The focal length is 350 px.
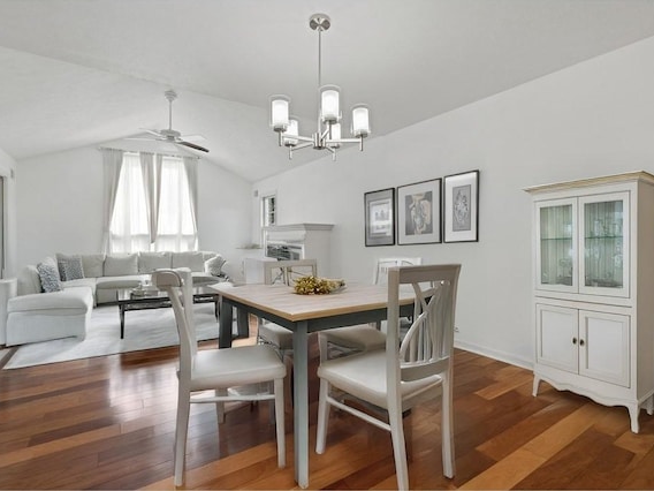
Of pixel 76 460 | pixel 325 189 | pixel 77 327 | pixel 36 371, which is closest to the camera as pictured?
pixel 76 460

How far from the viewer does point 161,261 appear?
262 inches

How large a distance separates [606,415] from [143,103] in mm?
5885

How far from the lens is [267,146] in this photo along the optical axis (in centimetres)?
590

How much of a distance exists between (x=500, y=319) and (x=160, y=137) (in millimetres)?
4423

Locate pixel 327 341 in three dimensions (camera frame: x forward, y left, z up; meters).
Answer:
(2.34, -0.01, -0.64)

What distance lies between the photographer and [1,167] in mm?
5119

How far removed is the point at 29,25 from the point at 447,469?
357cm

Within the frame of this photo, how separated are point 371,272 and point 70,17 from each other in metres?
3.69

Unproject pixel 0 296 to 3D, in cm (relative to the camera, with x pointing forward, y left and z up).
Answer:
(344, 316, -50)

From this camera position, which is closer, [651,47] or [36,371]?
[651,47]

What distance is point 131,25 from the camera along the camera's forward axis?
2.31 meters

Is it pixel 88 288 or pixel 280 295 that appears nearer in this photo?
pixel 280 295

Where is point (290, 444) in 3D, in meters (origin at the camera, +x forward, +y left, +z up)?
(1.85, 0.19, -1.05)

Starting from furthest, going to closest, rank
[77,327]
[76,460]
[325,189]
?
1. [325,189]
2. [77,327]
3. [76,460]

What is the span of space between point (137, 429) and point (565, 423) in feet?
8.09

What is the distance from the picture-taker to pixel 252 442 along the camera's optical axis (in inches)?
73.4

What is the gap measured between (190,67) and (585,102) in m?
3.02

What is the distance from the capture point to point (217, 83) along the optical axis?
3.14 metres

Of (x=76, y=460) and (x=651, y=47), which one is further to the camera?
(x=651, y=47)

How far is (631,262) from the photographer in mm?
2021

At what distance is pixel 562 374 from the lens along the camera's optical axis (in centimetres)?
230

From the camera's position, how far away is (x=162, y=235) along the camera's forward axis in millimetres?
7144
